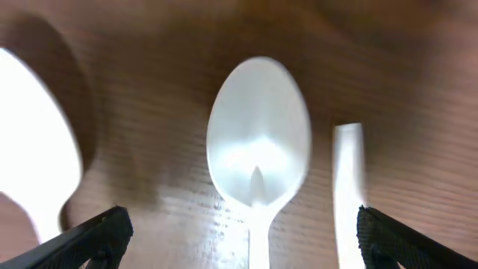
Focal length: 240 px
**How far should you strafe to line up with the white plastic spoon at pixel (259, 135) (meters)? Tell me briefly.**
Something like 0.008 metres to the right.

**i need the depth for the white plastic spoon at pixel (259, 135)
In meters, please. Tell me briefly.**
Its depth is about 0.090 metres.

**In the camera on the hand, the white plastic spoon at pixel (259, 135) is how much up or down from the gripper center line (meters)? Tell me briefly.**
The white plastic spoon at pixel (259, 135) is 0.032 metres up.

